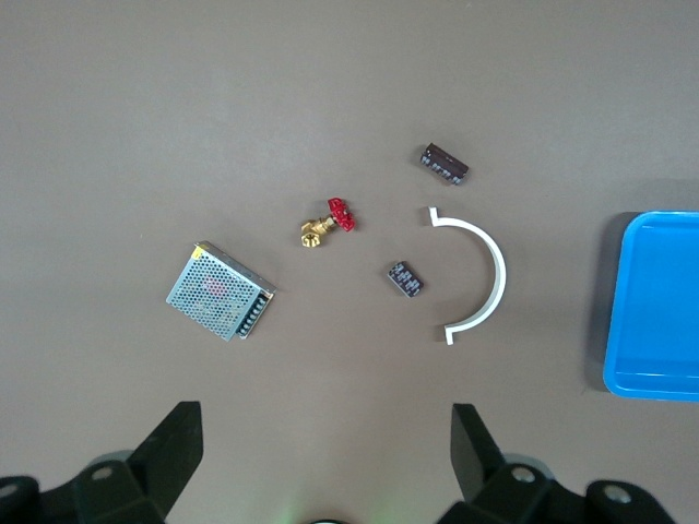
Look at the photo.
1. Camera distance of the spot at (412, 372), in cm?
64.6 centimetres
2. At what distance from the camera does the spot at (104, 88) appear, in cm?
59.9 centimetres
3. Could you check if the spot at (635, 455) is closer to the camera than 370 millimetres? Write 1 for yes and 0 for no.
0
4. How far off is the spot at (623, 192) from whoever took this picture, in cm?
57.5 centimetres
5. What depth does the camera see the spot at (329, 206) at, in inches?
22.4 inches
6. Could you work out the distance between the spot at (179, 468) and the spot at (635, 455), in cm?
74.4 centimetres
